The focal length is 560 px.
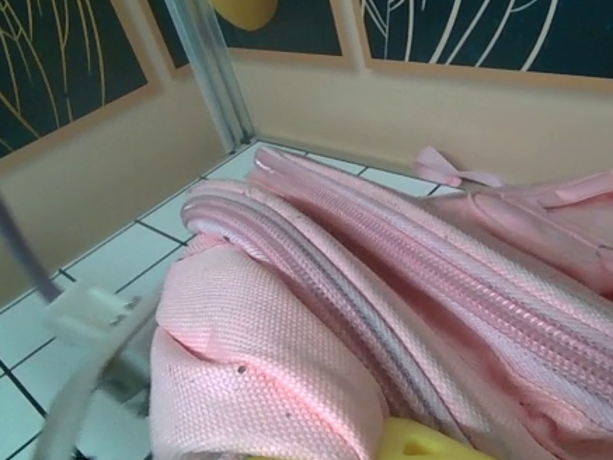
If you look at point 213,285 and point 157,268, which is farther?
point 157,268

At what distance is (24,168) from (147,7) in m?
0.249

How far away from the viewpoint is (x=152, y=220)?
0.672 m

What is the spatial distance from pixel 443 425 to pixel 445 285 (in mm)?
47

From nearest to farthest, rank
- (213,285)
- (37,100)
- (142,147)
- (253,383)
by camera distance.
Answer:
1. (253,383)
2. (213,285)
3. (37,100)
4. (142,147)

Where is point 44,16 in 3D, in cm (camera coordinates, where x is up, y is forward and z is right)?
(23.6, 64.4, -28.8)

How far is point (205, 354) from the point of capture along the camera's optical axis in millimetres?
88

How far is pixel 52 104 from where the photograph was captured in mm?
672

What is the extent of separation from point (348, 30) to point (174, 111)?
29.5cm

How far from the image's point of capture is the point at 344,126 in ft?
2.245

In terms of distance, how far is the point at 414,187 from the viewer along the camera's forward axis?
0.577 metres

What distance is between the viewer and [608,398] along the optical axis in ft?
0.455

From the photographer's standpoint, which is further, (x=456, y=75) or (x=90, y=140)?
(x=90, y=140)

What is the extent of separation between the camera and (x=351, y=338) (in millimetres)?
102

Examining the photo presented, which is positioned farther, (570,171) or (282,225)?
(570,171)

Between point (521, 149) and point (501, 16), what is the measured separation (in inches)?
4.94

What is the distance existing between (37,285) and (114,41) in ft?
1.003

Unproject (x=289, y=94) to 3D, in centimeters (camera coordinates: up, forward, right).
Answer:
(17.4, 72.7, -2.0)

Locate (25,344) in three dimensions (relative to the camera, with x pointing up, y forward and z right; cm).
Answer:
(-10.8, 54.3, -26.4)

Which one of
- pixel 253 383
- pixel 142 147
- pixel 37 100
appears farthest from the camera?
pixel 142 147

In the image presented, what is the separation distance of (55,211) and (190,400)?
26.62 inches

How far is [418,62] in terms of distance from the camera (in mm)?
548

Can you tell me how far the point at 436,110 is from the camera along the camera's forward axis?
56.6cm
